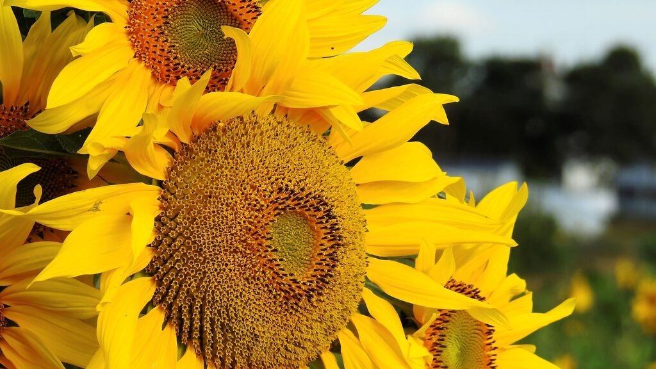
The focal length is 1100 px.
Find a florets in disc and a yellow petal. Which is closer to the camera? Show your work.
Florets in disc: pixel (258, 245), depth ≈ 59.4 cm
Yellow petal: pixel (426, 231), depth ≈ 65.6 cm
Depths: 59.4 < 65.6
Closer to the camera: florets in disc
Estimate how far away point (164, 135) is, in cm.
56.8
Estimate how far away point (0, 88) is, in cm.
60.5
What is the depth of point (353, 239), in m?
0.64
